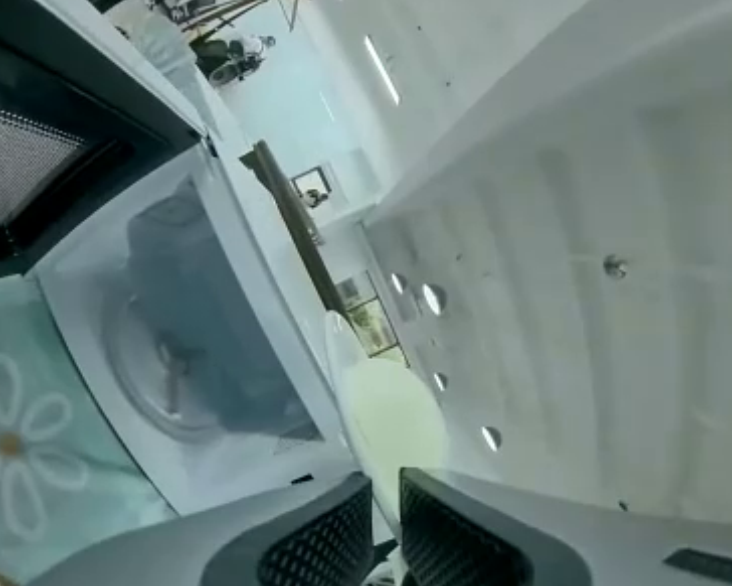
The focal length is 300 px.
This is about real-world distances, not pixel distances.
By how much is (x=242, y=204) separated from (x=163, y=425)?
10.13 inches

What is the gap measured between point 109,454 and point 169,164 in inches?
11.42

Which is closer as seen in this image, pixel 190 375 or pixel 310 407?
pixel 310 407

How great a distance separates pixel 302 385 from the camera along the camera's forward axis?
263 mm

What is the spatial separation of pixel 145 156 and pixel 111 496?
31.3 centimetres

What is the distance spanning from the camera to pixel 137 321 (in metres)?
0.33

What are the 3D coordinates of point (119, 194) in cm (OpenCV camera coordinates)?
(-21.5, -9.1, 22.3)

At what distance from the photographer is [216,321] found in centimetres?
48.6

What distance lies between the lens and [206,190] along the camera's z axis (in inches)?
9.43

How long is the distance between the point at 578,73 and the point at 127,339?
1554 mm

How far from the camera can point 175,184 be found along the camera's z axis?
241 millimetres

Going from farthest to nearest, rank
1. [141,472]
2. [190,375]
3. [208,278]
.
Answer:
[208,278] → [190,375] → [141,472]

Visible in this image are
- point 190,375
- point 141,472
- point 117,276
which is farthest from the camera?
point 190,375

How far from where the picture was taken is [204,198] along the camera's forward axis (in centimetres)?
24.0

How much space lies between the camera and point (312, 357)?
0.26 meters

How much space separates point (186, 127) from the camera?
0.20 metres

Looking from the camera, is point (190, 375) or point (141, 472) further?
point (190, 375)

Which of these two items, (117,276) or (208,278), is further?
(208,278)

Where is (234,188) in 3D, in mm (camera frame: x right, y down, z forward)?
(-110, -89, 242)

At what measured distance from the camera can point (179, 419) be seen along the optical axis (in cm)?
31.5

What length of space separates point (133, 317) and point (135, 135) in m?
0.24

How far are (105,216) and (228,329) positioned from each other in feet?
0.98

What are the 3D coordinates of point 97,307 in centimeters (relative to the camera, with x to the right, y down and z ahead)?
(-29.4, 0.8, 27.2)
